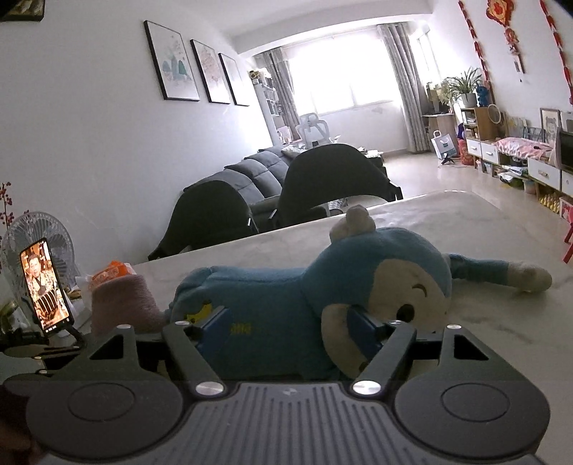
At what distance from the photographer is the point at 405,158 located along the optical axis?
159.05 inches

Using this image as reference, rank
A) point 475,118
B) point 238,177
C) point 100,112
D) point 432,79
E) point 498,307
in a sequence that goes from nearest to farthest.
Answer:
point 498,307
point 100,112
point 238,177
point 475,118
point 432,79

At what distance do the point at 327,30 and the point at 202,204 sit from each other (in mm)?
3809

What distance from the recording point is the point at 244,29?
2.90 meters

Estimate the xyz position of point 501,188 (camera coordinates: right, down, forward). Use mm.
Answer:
(2094, -599, 1995)

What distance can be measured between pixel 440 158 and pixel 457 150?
0.31 meters

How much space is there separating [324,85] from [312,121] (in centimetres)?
120.0

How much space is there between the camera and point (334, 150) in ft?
3.76

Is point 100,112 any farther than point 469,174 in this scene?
No

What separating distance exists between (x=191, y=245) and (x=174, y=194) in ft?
1.36

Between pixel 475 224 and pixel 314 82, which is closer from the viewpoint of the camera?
pixel 475 224

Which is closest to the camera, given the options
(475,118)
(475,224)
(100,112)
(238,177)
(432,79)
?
(475,224)

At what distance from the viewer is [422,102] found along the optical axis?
12.591 ft

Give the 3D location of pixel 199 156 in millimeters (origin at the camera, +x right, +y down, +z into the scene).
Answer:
(-658, -674, 1814)

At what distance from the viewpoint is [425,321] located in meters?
0.13

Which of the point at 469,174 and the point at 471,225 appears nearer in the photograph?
the point at 471,225

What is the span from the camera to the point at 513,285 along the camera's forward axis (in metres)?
0.21

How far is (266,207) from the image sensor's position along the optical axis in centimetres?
126.6

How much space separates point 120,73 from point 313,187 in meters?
1.26

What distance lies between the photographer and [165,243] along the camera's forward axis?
1236 millimetres

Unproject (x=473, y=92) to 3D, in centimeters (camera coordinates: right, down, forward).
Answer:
(226.9, -192.9, 230.5)

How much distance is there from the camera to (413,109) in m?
3.88

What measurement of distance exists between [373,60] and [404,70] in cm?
58.0
